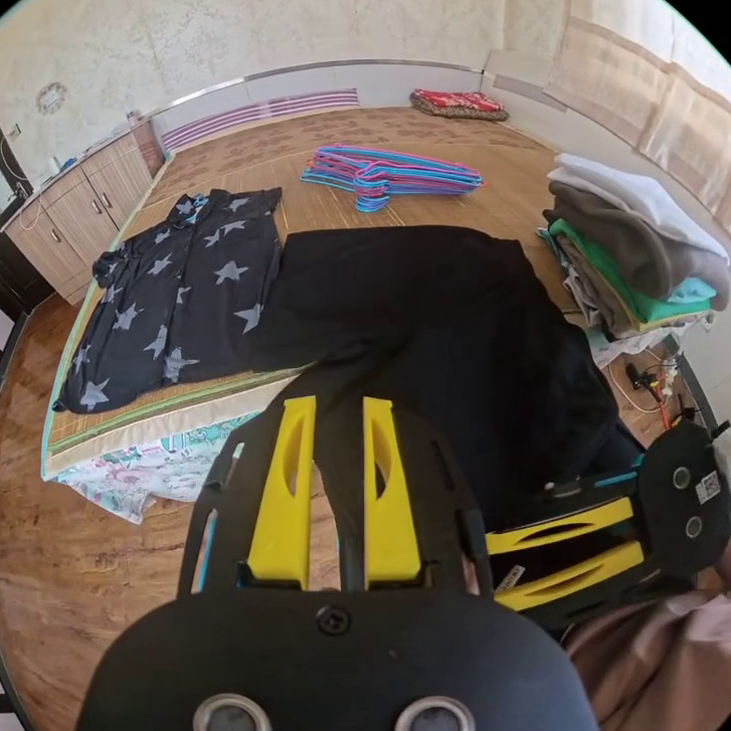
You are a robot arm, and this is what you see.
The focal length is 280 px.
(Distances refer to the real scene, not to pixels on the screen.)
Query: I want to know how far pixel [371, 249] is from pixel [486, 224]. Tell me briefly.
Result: From pixel [371, 249] to pixel [486, 224] it is 35.1 cm.
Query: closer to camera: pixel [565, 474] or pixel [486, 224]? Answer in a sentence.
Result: Checking pixel [565, 474] against pixel [486, 224], the one with less depth is pixel [565, 474].
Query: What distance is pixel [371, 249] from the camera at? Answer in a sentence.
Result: From the look of it, pixel [371, 249] is 54.5 cm from the camera.
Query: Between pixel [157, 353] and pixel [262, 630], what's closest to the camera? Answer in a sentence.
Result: In this photo, of pixel [157, 353] and pixel [262, 630], the one closer to the camera is pixel [262, 630].
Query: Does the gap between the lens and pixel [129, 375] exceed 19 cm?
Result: yes
